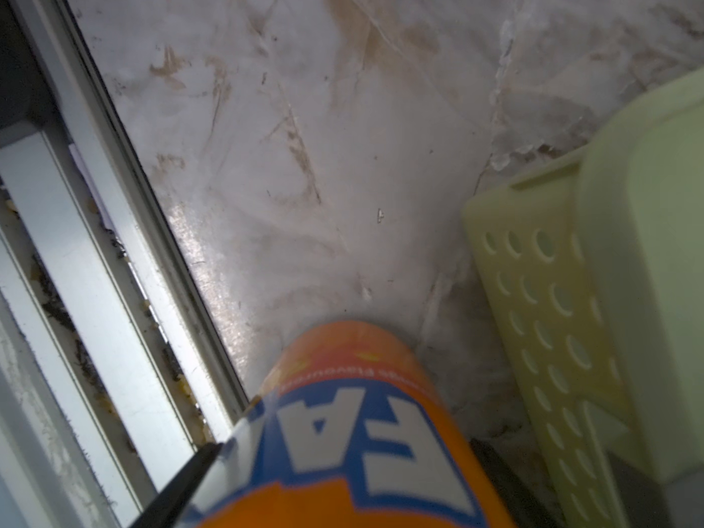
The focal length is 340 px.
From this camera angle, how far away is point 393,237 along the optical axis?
0.470 ft

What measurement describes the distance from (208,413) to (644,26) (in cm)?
24.2

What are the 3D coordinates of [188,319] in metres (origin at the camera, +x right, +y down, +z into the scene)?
(-0.067, 0.021, 0.138)

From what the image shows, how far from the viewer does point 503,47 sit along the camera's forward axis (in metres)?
0.14

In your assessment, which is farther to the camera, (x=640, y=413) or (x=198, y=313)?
(x=198, y=313)

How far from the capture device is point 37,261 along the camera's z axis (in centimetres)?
13.2

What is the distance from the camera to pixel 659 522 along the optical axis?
69mm

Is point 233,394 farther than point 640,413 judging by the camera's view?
Yes

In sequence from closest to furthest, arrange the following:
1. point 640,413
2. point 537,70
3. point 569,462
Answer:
point 640,413
point 569,462
point 537,70

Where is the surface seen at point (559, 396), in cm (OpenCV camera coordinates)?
(6.6, 4.0, 10.9)

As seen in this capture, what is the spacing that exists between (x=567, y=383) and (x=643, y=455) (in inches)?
1.42

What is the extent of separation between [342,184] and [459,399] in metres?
0.10

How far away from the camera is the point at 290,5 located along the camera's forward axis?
0.444 ft

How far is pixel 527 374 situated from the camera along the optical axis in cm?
13.1

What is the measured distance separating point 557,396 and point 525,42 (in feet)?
0.43

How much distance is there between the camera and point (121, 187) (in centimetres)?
13.3

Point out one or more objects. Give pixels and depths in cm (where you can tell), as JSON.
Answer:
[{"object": "orange Fanta can", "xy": [350, 385]}, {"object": "base rail", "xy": [106, 281], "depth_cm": 13.4}]

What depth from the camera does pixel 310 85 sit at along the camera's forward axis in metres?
0.14
